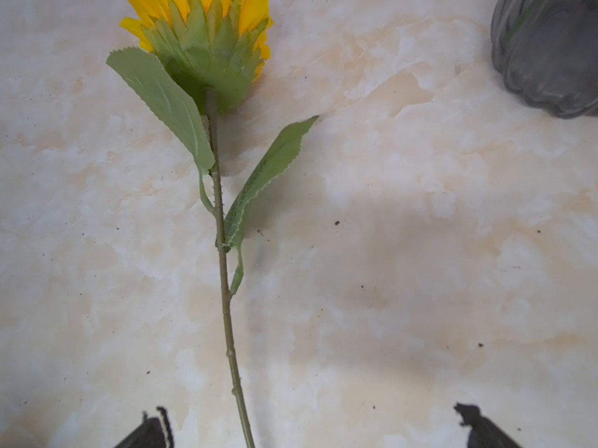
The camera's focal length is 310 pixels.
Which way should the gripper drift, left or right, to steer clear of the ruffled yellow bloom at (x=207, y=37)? right
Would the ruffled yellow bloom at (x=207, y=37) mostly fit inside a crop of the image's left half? yes
